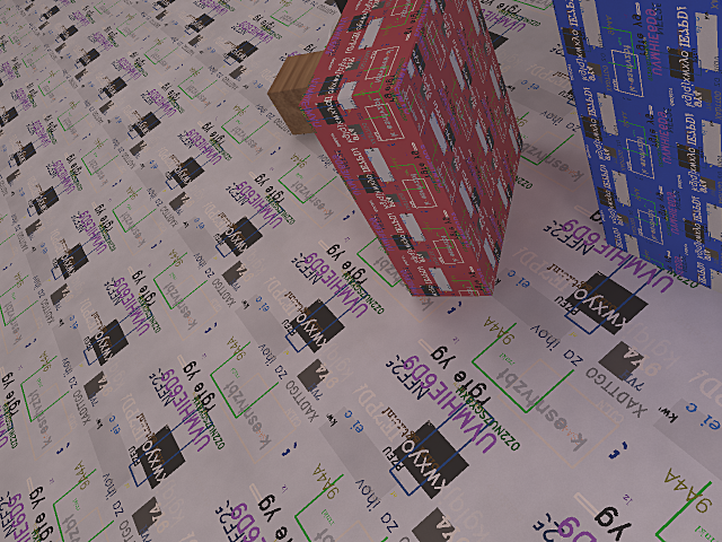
the box near (x=421, y=137) depth (from camera):
0.377 m
range the box near (x=421, y=137) to the spot at (x=346, y=174):
0.061 m
the spot at (x=494, y=253)–the spot at (x=612, y=145) distance:
0.129 m
estimated depth of the spot at (x=494, y=253):
0.490 m
the spot at (x=436, y=233) observed depth:
0.442 m
